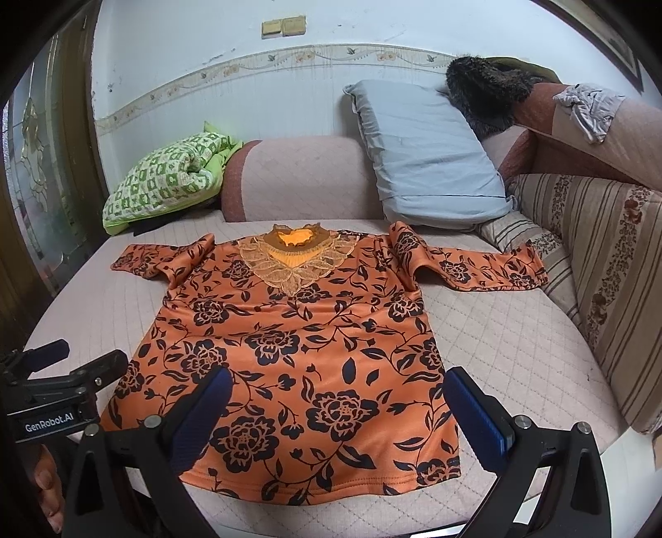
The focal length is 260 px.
the camera and point column 499, row 373 more than 0.6 meters apart?
No
the camera and point column 485, row 222 more than 0.3 meters apart?
Yes
the camera and point column 233, row 163 more than 0.32 meters apart?
Yes
the camera and point column 473, row 184 more than 0.85 meters apart?
No
the camera and point column 215, row 454 more than 0.1 meters apart?
Yes
the camera and point column 362, row 461 more than 0.4 meters apart?
No
I want to know how far point column 162, row 259 is from the camera. No need to be exact.
0.54 meters
